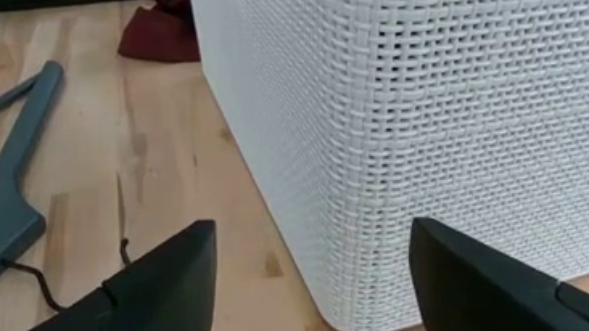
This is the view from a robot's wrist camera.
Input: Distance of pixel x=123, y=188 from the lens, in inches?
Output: 13.8 in
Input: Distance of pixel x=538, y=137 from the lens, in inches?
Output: 8.1 in
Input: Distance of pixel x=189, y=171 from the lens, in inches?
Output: 14.6 in
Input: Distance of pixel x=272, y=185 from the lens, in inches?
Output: 12.0 in
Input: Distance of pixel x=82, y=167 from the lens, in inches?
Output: 14.5 in
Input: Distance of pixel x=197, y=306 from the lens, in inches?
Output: 3.4 in
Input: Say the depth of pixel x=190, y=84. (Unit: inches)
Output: 18.8 in
